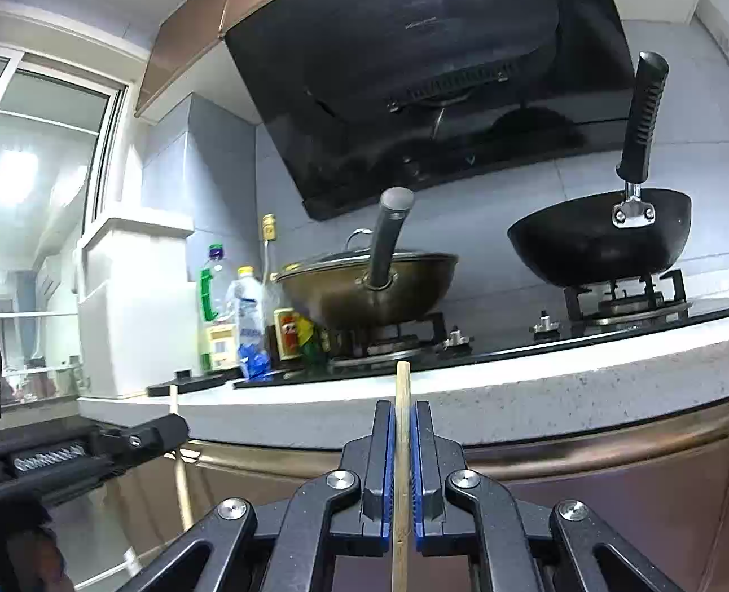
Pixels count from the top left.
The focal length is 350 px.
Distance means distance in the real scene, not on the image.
Q1. Length of the straight line joining the spot at pixel (246,48) and the spot at pixel (487,421)?
A1. 913 mm

Q2. Which one is more in the foreground, the spot at pixel (343,189) or the spot at pixel (183,309)?
A2. the spot at pixel (183,309)

Q3. Between the spot at pixel (246,48) and the spot at pixel (487,421), what's closest to the camera?
A3. the spot at pixel (487,421)

Q4. Please estimate how far the spot at pixel (343,189) lies from the spot at pixel (693,354).
A4. 817 mm

Q5. Measured from the camera, is the spot at pixel (349,108) farther than the spot at pixel (686,372)?
A5. yes

Q6. Along the viewing direction, how far away is the spot at pixel (693,354)?
A6. 150 mm

Q7. what's the real distance the spot at pixel (349,108) to the spot at pixel (686,372)
A7. 668 mm

